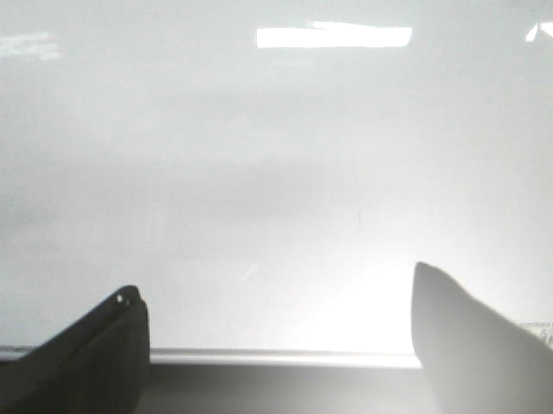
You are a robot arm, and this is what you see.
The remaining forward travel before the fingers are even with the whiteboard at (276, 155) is 271 millimeters.
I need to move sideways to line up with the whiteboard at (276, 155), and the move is 2 millimeters left.
